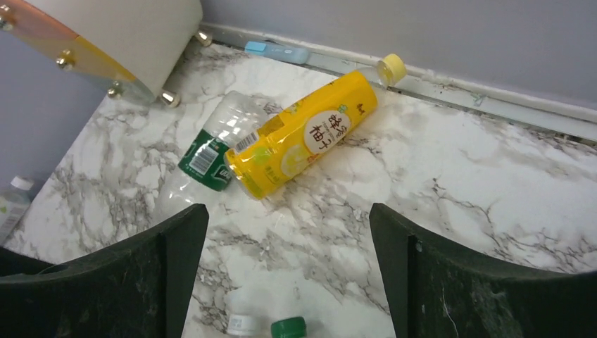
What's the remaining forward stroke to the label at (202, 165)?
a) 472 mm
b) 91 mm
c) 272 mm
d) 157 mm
d
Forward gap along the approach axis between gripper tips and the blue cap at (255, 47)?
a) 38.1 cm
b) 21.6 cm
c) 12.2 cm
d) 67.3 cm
a
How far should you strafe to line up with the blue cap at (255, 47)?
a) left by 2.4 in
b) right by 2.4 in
a
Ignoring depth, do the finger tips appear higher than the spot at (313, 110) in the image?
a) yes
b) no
b
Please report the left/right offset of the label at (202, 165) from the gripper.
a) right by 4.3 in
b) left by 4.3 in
b
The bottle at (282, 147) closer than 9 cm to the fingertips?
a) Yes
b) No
b
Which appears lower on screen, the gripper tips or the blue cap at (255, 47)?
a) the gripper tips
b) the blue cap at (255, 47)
a
